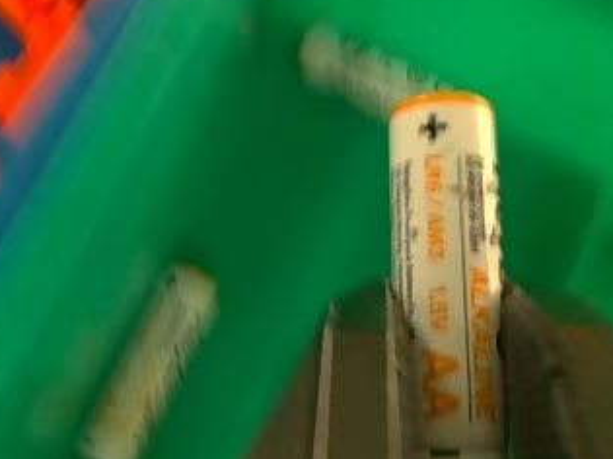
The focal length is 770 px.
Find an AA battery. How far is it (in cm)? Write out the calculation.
Position in the image: (444, 282)
Edge pixels: (394, 286), (501, 283)
Apparent size = sqrt((501 - 394)^2 + (286 - 283)^2) = 107 px
True size: about 1.3 cm
Distance from the camera = focal length * true size / apparent size = 770 * 1.3 / 107 = 9.4 cm
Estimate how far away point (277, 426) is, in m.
0.066
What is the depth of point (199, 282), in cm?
17.2
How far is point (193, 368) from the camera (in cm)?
17.1
